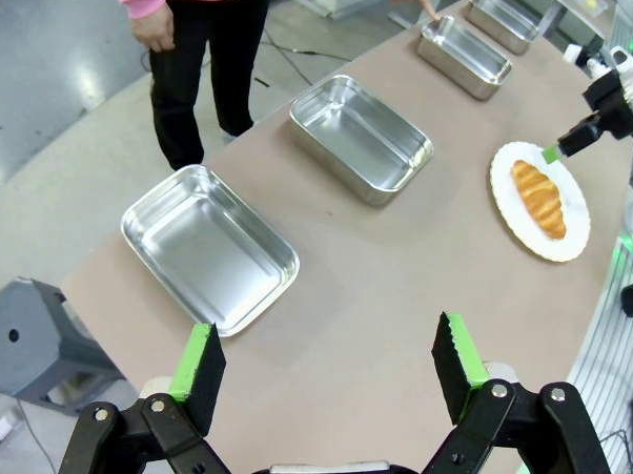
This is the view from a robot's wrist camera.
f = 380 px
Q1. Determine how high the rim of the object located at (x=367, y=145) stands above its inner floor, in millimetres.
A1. 47 millimeters

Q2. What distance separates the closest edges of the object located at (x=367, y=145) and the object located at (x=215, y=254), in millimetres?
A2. 121 millimeters

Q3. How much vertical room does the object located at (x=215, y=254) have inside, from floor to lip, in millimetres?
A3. 43 millimeters

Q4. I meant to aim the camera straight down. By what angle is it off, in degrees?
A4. 25 degrees

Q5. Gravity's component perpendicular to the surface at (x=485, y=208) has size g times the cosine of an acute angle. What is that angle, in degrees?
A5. 0 degrees

